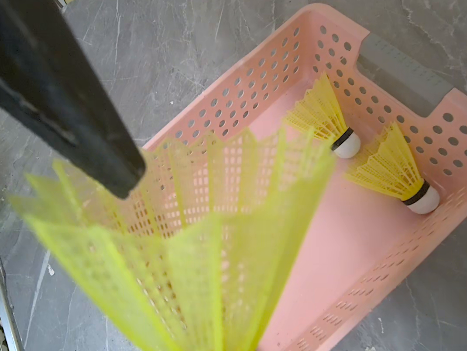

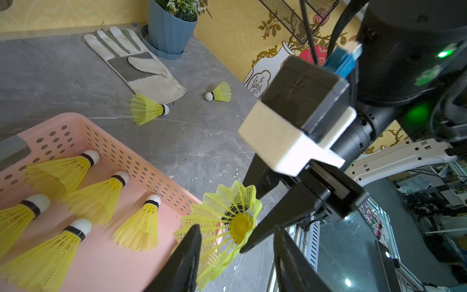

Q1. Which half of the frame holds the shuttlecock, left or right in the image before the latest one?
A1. right

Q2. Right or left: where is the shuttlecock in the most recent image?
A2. left

